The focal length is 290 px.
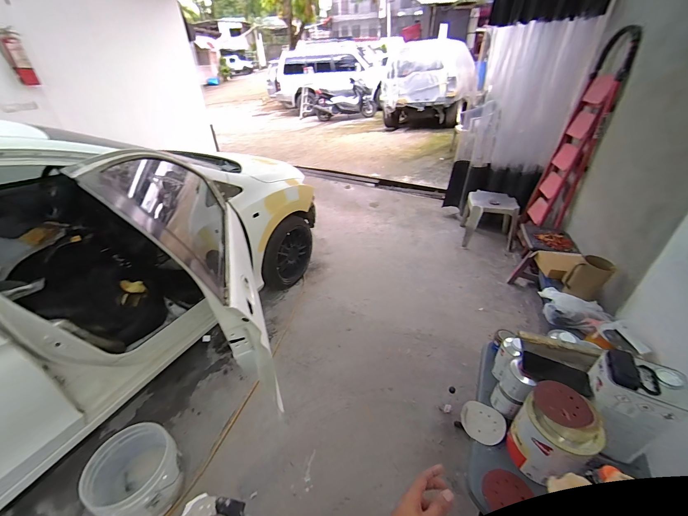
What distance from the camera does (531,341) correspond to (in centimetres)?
97.8

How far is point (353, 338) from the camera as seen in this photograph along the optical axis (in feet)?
6.909

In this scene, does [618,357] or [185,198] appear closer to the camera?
[618,357]

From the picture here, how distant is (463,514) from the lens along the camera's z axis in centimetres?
130.3

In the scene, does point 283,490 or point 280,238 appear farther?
point 280,238

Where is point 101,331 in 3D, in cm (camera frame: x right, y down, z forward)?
(-124.4, 38.0, 149.9)

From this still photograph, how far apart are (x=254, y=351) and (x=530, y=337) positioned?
955mm

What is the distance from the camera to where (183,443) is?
155.3 cm

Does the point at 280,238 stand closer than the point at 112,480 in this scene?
No

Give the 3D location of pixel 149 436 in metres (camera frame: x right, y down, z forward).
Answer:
(-0.935, 0.859, 1.405)

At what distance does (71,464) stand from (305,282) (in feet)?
5.879

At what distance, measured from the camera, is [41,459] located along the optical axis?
140.1 cm

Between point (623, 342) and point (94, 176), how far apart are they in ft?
6.327

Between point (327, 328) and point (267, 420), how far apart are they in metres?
0.710

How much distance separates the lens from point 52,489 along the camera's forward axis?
142.6 cm

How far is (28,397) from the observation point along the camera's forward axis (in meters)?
1.382

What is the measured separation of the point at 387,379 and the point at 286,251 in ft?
4.151

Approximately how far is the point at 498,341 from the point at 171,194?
7.794 ft

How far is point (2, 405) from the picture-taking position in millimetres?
1312

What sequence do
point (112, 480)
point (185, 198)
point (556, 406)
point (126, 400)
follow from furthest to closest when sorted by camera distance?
point (185, 198) > point (126, 400) > point (112, 480) > point (556, 406)

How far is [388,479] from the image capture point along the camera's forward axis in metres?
1.415

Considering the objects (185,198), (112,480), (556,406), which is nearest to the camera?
(556,406)

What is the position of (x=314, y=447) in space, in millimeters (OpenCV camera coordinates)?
(-158, 999, 1540)
